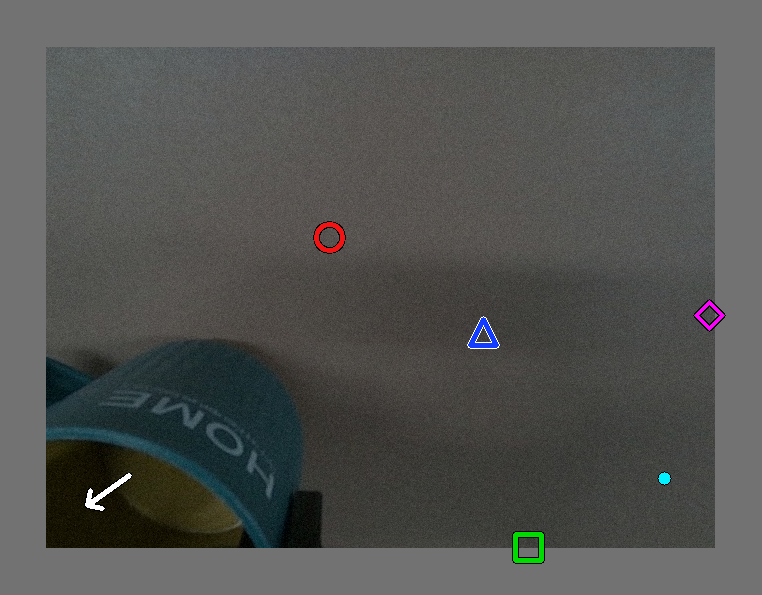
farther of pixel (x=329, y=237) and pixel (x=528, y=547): pixel (x=528, y=547)
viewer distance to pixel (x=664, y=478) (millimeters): 239
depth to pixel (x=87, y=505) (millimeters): 186
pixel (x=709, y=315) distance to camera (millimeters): 226
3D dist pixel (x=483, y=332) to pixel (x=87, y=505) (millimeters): 153
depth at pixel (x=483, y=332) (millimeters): 219
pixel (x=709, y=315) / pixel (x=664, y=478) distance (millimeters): 68
